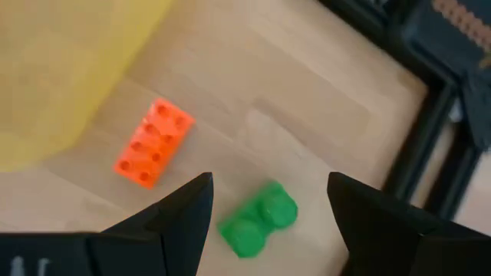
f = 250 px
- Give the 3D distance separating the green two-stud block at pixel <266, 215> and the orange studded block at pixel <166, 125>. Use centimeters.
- 10.0 centimeters
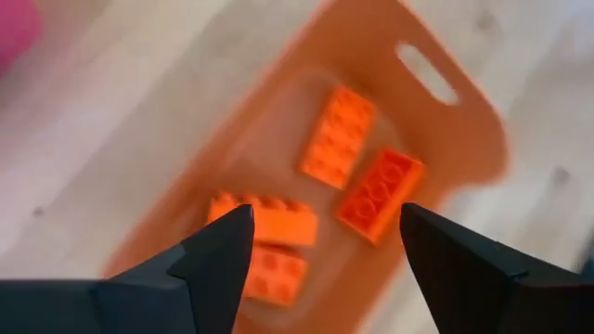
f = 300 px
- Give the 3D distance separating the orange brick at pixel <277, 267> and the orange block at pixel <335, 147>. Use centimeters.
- 8.3 centimeters
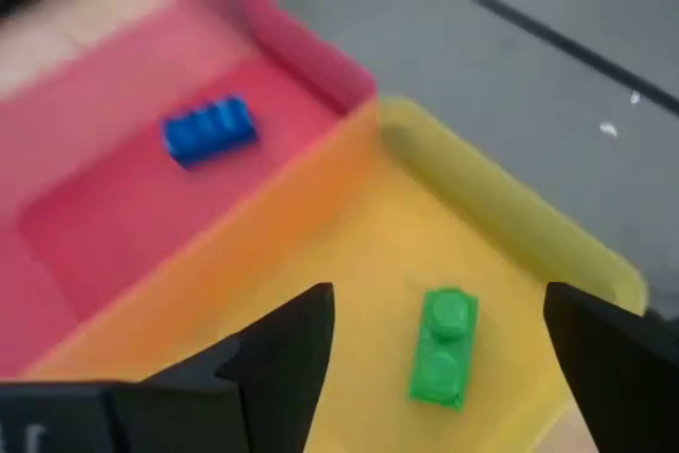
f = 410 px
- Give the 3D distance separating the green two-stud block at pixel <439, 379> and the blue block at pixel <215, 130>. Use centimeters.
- 23.5 centimeters
